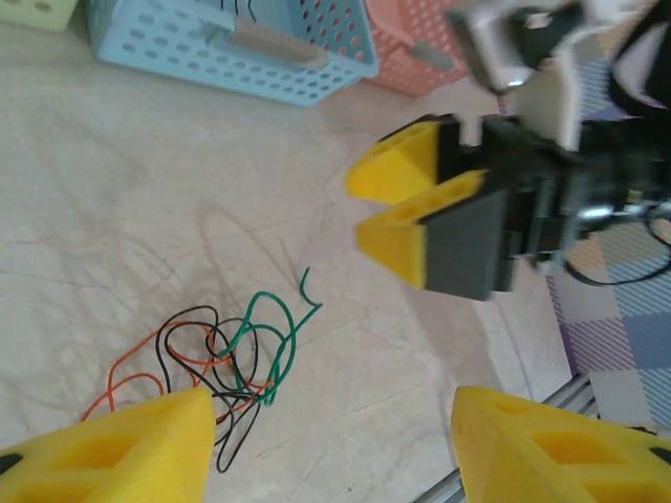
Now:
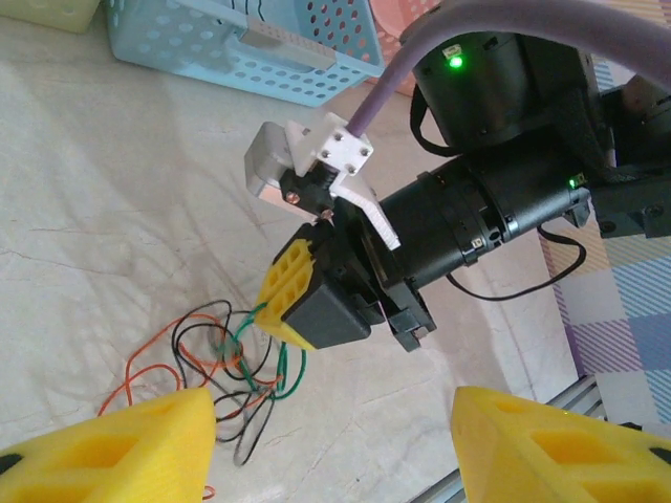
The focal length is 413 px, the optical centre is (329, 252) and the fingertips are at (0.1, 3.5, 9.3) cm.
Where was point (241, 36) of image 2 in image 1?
[229, 36]
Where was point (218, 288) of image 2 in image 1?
[206, 298]
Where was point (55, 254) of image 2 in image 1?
[33, 267]
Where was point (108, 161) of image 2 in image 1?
[89, 168]
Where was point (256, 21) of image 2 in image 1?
[244, 21]
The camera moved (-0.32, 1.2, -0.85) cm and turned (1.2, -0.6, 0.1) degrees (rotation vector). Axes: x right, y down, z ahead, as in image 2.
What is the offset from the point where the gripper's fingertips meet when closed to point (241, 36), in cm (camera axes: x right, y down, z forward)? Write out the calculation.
Same point in image 1: (229, 36)
Lens distortion: small
Without the rotation = (229, 36) rotated by (-1.2, 0.6, -0.1) degrees = (234, 48)
Parallax in y = 48 - 36 = 12 px
Pixels from centre = 48 - 252 = -204 px
Depth = (focal length × move down - pixels from centre × move ahead) / parallax = (413 × 1.2 - (-204) × (-0.85)) / 12 = (495.6 - 173.4) / 12 = 322.2 / 12 = 26.8 cm
Right of the camera ≈ -5.8 cm
Down from the camera ≈ -14.2 cm
From the fingertips = (right, down, depth) - fingertips = (-5.8, -14.2, 26.8) - (0.1, 3.5, 9.3) = (-5.9, -17.7, 17.5) cm
Between the fingers? no
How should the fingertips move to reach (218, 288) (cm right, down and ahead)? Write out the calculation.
Same point in image 1: (206, 298)
Lens distortion: small
Without the rotation = (206, 298) rotated by (-1.2, 0.6, -0.1) degrees = (210, 307)
Parallax in y = 307 - 288 = 19 px
Pixels from centre = 307 - 252 = 55 px
Depth = (focal length × move down - pixels from centre × move ahead) / parallax = (413 × 1.2 - 55 × (-0.85)) / 19 = (495.6 - (-46.75)) / 19 = 542.35 / 19 = 28.5 cm
Right of the camera = (x - centre x) × depth / focal length = (218 - 329) × 28.5 / 413 = -7.7 cm
Down from the camera = (y - centre y) × depth / focal length = (288 - 252) × 28.5 / 413 = 2.5 cm
From the fingertips = (right, down, depth) - fingertips = (-7.7, 2.5, 28.5) - (0.1, 3.5, 9.3) = (-7.8, -1.0, 19.2) cm
Between the fingers? no
